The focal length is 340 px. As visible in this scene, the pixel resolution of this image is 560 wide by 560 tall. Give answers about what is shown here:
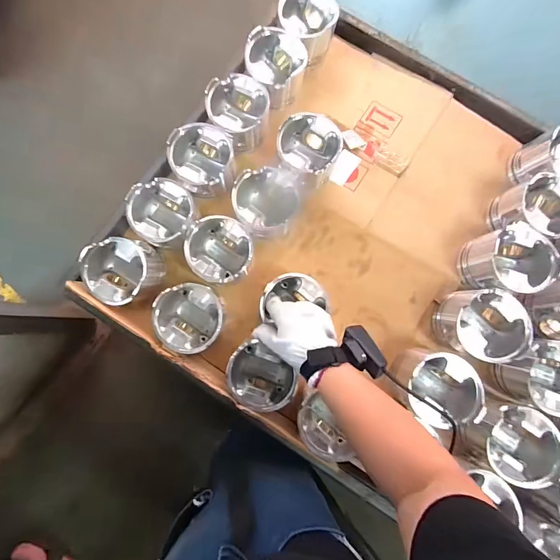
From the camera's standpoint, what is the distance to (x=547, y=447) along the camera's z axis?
0.557 metres

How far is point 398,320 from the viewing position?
634 mm

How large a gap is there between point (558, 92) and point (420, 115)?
1091 mm

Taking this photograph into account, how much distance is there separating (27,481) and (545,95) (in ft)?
8.050

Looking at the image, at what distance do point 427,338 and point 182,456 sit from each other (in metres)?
1.204

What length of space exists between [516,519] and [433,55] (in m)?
1.414

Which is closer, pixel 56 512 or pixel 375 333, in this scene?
pixel 375 333

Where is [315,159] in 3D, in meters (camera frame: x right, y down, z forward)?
(0.065, -0.227, 0.637)

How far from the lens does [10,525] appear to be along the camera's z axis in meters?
1.209

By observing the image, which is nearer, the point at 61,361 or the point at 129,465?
the point at 61,361

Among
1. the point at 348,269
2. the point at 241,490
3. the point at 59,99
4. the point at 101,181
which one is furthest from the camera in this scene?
the point at 101,181

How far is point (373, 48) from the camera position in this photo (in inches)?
28.01

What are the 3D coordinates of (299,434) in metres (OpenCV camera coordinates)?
(0.028, 0.239, 0.554)

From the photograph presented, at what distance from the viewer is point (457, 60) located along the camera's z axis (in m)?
1.284

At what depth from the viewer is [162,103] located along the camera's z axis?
4.478 feet

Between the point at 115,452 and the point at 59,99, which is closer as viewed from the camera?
the point at 59,99

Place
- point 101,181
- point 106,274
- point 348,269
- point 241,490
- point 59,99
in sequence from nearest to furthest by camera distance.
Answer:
point 241,490
point 106,274
point 348,269
point 59,99
point 101,181

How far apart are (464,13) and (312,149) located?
1031mm

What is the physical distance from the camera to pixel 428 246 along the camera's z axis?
2.160ft

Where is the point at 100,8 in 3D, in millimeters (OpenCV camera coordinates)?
(-597, -904, 1059)

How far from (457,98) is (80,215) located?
1.290 m

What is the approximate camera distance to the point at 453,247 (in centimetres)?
66.3

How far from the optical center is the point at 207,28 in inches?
50.43
